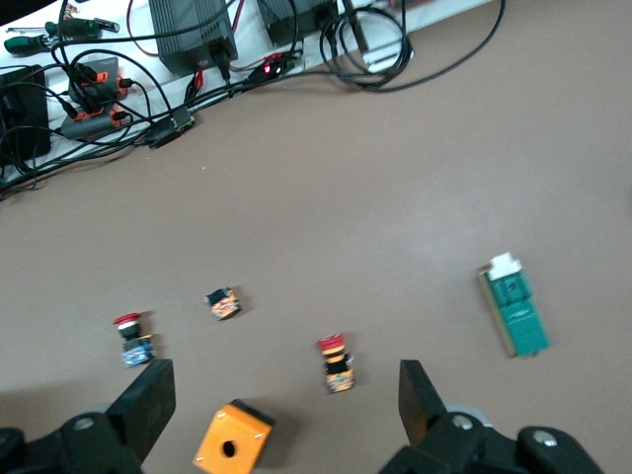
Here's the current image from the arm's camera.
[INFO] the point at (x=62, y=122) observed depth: 0.691 metres
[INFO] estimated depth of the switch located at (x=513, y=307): 0.508 metres
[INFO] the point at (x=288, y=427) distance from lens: 0.559 metres
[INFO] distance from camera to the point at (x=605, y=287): 0.525 metres
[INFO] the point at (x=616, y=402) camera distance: 0.503 metres
